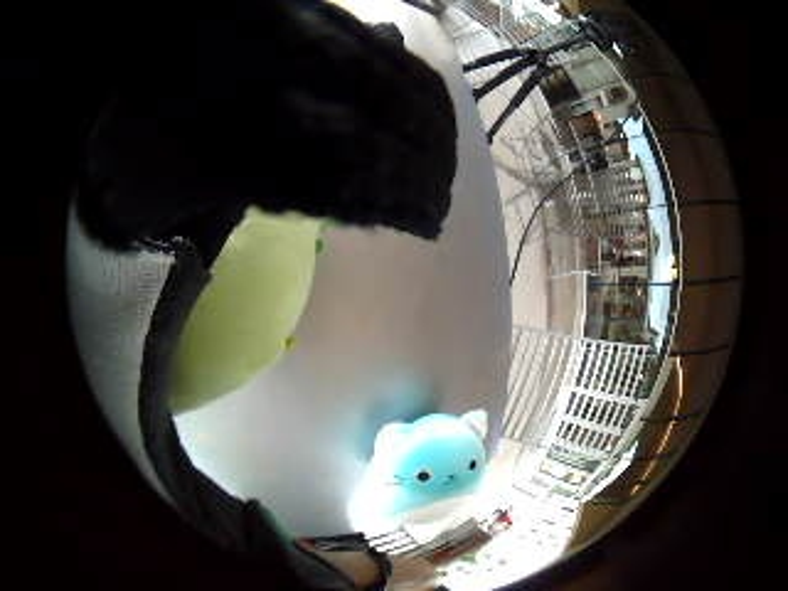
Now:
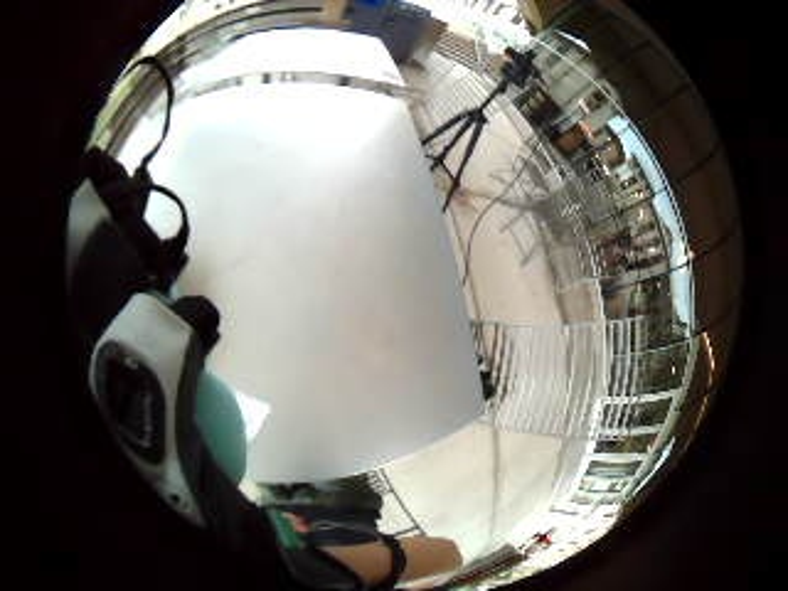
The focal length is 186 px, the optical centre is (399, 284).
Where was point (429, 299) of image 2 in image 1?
[465, 347]
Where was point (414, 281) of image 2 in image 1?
[444, 315]
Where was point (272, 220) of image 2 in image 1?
out of view
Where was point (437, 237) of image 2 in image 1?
[488, 211]
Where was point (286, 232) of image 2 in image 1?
out of view
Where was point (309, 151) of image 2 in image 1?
out of view
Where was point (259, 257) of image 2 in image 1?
out of view
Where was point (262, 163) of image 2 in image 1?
out of view
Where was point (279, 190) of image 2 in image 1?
out of view
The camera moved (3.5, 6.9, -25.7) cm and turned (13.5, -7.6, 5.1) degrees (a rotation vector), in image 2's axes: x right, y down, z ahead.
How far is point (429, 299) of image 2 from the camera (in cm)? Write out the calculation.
Match in image 1: (465, 347)
Lens distortion: small
Without the rotation = (465, 347) rotated by (-13.5, 7.6, -5.1) degrees = (513, 399)
Shift in y = 399 - 299 = 100 px
Pixels from centre = 399 - 284 = 115 px
Depth = (focal length * move down - pixels from centre * move ahead) / shift = (186 * 6.9 - 115 * (-25.7)) / 100 = (1283.4 - (-2955.5)) / 100 = 4238.9 / 100 = 42.4 cm
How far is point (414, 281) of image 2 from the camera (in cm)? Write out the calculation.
Match in image 1: (444, 315)
Lens distortion: small
Without the rotation = (444, 315) rotated by (-13.5, 7.6, -5.1) degrees = (481, 359)
Shift in y = 359 - 281 = 78 px
Pixels from centre = 359 - 284 = 75 px
Depth = (focal length * move down - pixels from centre * move ahead) / shift = (186 * 6.9 - 75 * (-25.7)) / 78 = (1283.4 - (-1927.5)) / 78 = 3210.9 / 78 = 41.2 cm
